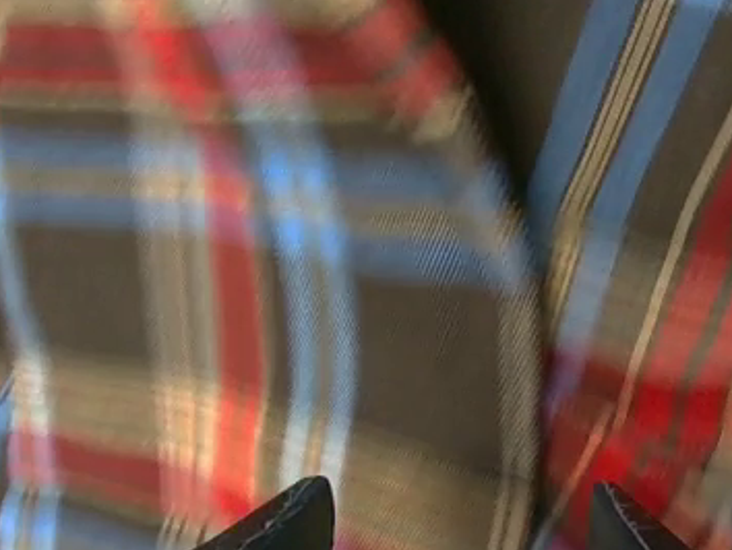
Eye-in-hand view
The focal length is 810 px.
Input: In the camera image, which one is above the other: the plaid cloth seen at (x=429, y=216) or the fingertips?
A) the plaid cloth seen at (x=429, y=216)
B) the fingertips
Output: A
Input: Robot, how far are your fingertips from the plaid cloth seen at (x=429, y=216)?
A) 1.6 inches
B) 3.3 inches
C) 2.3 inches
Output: C
